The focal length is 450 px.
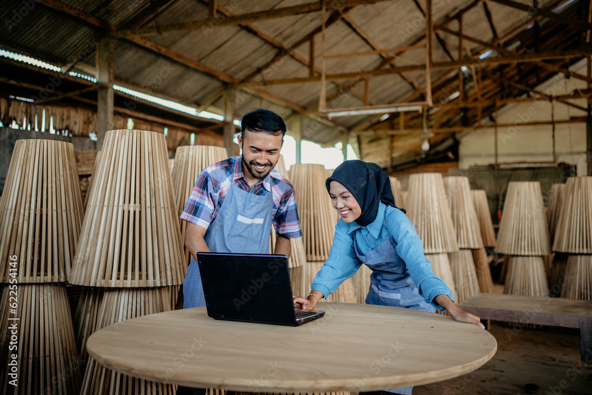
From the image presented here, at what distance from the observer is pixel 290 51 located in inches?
382

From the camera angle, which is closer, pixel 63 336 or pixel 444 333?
pixel 444 333

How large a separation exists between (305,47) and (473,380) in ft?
26.0

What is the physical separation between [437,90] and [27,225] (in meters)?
13.8

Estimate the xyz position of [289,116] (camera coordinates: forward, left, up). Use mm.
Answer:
(12438, 187, 2209)

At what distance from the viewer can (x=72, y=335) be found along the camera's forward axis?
2.52 metres

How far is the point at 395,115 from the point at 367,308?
14580 mm

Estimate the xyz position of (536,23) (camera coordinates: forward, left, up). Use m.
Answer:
(11.38, -6.02, 4.35)

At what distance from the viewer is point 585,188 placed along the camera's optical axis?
480 cm

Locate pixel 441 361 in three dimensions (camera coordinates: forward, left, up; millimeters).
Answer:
(1260, -404, -456)

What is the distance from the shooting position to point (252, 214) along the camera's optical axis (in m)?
2.32

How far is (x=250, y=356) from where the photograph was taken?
4.21 ft

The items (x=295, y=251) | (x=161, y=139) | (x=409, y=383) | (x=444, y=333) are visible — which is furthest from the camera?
(x=295, y=251)

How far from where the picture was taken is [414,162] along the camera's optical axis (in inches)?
701

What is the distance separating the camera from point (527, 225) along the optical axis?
5301mm

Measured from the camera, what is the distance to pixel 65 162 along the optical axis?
104 inches

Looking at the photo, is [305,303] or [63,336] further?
[63,336]

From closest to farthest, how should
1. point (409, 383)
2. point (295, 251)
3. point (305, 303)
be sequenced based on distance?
point (409, 383), point (305, 303), point (295, 251)

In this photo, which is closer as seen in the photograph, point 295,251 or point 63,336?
point 63,336

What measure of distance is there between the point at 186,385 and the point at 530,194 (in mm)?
5241

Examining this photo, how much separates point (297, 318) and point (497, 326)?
5.17m

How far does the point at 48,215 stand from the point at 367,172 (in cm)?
179

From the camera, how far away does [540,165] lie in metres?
15.1
